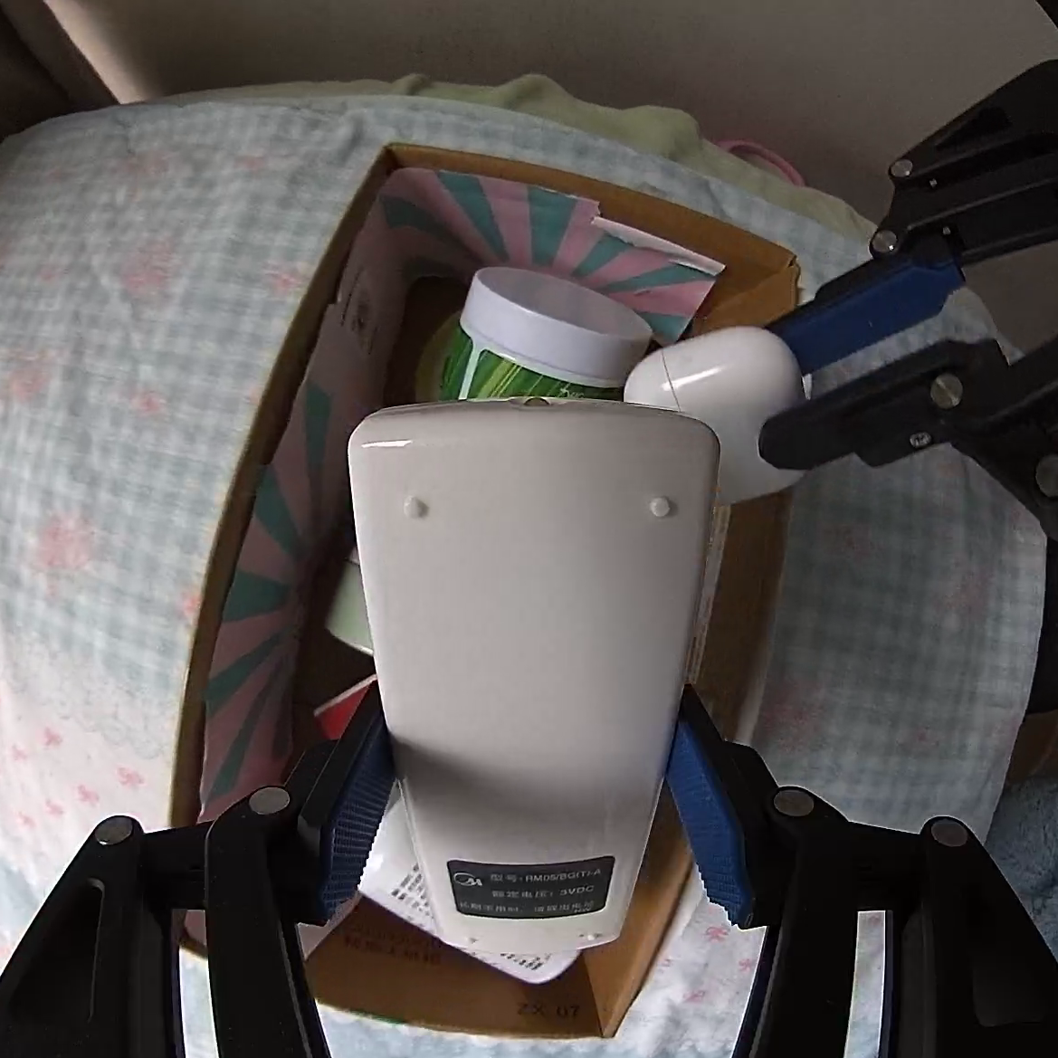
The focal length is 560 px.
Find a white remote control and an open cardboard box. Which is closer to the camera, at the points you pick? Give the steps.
White remote control: pixel (533, 634), depth ≈ 8.8 cm
Open cardboard box: pixel (243, 561), depth ≈ 16.1 cm
Comparison: 8.8 < 16.1
Answer: white remote control
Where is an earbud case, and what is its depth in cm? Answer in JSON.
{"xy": [715, 388], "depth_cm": 10.7}
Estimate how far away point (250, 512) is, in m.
0.158
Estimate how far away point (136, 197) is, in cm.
24.1
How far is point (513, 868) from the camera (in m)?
0.113
